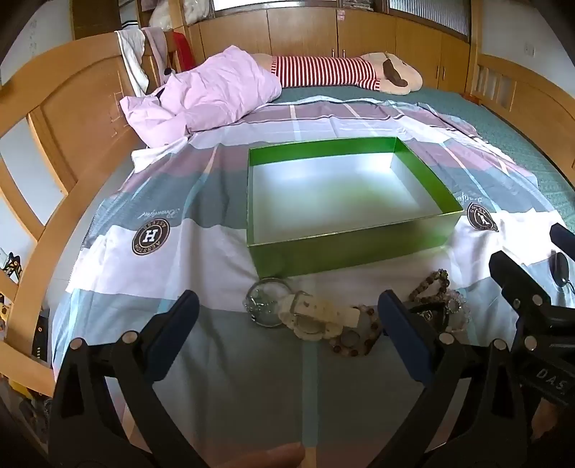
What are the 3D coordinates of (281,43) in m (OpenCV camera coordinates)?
(-0.033, -1.005, 0.884)

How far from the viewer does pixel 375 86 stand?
0.816 m

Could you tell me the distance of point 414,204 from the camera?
32.5 centimetres

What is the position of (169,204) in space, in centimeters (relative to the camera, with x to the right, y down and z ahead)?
(-22.3, -4.6, 37.4)

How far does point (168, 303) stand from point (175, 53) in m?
1.145

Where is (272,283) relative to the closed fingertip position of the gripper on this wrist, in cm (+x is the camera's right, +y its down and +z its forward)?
(-1.7, 3.0, 12.6)

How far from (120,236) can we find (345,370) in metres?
0.405

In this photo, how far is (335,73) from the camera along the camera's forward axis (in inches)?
33.13

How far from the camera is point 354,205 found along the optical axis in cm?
33.3

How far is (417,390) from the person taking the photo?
0.152 metres

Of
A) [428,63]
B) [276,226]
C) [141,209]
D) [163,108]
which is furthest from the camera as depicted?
[428,63]

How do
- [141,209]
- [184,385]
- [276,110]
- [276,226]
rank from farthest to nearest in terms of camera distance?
[276,110] → [141,209] → [276,226] → [184,385]

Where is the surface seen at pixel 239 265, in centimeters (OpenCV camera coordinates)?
(-6.2, 4.6, 27.8)

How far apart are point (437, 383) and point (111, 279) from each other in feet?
1.321

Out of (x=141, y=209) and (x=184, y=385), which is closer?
(x=184, y=385)

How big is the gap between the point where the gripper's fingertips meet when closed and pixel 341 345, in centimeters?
12.4

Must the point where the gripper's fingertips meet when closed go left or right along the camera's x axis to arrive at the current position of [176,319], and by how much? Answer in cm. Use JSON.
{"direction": "left", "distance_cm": 4.8}

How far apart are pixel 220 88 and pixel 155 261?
558 millimetres

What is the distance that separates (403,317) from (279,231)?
0.240m

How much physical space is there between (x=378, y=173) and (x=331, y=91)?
635 mm

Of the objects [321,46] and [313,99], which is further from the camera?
[321,46]

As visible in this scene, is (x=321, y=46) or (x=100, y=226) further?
(x=321, y=46)

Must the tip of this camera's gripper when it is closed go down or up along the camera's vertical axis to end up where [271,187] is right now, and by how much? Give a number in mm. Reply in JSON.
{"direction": "up", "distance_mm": 106}

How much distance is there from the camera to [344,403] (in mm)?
158

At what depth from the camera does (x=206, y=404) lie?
0.161 meters

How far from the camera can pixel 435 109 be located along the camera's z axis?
0.690 metres

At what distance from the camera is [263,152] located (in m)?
0.346
